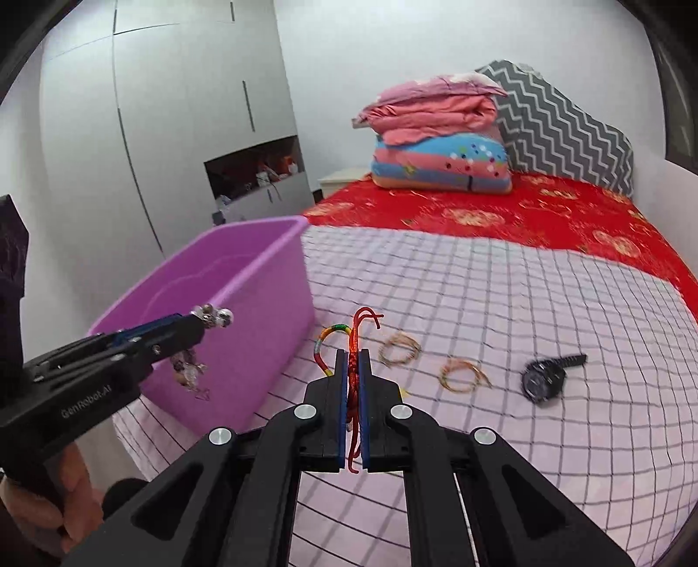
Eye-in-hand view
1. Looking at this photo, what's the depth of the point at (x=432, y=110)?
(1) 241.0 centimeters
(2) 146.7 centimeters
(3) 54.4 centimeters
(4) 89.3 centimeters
(4)
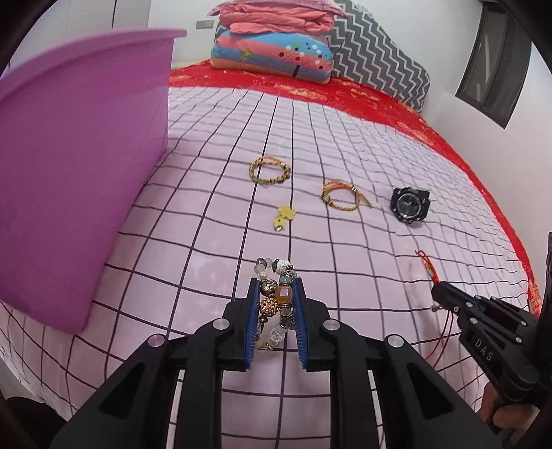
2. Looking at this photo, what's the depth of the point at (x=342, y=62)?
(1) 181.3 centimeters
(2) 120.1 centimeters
(2)
